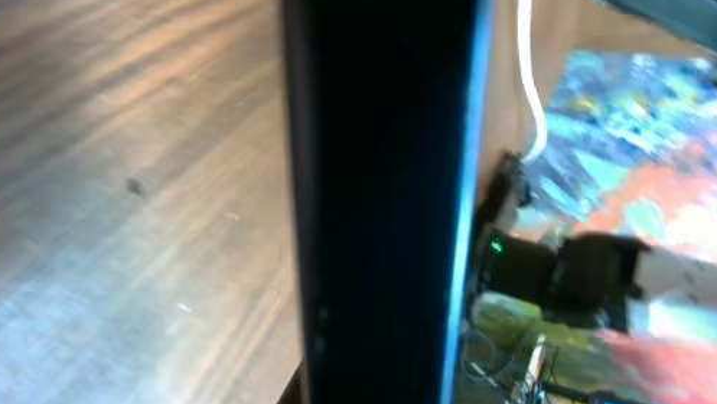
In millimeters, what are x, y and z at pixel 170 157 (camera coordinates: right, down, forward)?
(-69, -16, 175)

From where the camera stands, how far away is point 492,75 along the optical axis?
467 mm

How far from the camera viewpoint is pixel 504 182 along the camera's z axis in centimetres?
55.6

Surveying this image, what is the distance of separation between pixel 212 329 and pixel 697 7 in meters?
0.21

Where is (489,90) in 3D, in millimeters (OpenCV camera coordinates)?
(134, -114, 468)

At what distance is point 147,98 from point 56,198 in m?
0.04

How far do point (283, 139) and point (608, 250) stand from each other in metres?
0.34

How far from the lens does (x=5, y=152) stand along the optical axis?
131 millimetres

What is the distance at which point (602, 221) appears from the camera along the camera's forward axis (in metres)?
1.14

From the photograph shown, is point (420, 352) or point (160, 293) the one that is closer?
point (420, 352)

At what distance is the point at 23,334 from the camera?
0.482 ft

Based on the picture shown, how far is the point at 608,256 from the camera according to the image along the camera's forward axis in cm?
41.7

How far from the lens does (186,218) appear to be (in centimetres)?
18.9

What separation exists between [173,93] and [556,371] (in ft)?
6.07

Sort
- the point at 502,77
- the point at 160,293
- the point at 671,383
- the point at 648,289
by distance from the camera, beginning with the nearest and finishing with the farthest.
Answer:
the point at 160,293 < the point at 648,289 < the point at 502,77 < the point at 671,383

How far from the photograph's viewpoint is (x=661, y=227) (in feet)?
3.48

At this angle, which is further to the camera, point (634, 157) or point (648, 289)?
point (634, 157)

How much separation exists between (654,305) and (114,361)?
1.275 ft

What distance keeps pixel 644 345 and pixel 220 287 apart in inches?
61.14

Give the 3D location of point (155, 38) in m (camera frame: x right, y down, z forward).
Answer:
(-0.069, -0.056, 0.159)

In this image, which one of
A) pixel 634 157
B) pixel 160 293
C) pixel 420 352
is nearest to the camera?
pixel 420 352

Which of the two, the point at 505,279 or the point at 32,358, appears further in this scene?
the point at 505,279

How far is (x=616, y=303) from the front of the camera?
392 mm
